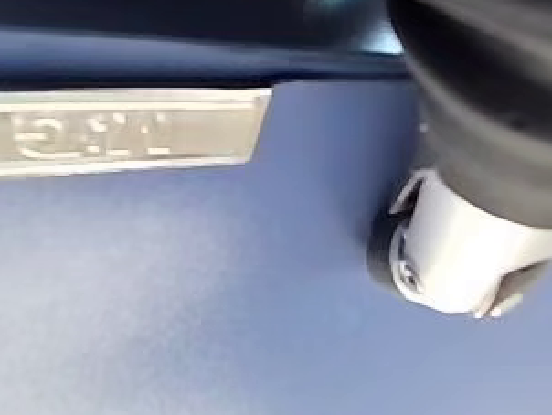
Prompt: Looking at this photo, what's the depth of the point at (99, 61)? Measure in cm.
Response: About 7.0 centimetres

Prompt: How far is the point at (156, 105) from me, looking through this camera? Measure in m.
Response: About 0.075 metres

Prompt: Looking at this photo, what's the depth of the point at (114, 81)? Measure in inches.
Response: About 2.9 inches

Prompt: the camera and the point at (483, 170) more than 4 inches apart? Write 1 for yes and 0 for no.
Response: 0

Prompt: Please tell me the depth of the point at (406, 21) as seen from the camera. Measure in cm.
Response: About 6.4 centimetres

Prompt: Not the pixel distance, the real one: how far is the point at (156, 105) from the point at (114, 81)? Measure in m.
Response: About 0.006 metres

